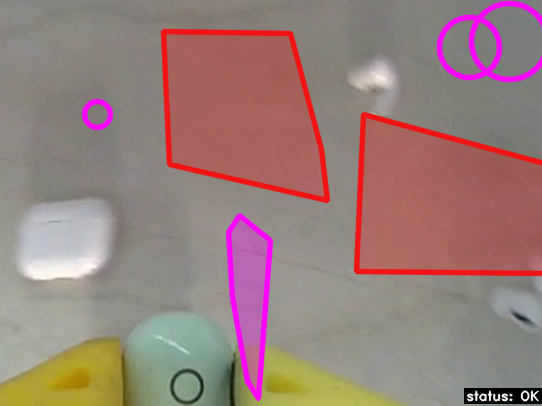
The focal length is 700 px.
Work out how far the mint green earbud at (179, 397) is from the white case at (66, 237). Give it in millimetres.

Around 311 mm.

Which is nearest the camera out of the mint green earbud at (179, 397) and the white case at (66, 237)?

The mint green earbud is in front.

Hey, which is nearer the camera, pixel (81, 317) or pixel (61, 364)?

Going with pixel (61, 364).

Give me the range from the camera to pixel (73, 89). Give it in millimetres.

442 mm from the camera.

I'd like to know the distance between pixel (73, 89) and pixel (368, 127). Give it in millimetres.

The distance is about 195 mm.

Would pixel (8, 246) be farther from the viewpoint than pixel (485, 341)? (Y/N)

Y

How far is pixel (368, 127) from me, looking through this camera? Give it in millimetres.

Pixel (368, 127) sits about 369 mm away.

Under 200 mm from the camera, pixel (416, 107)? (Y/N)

N

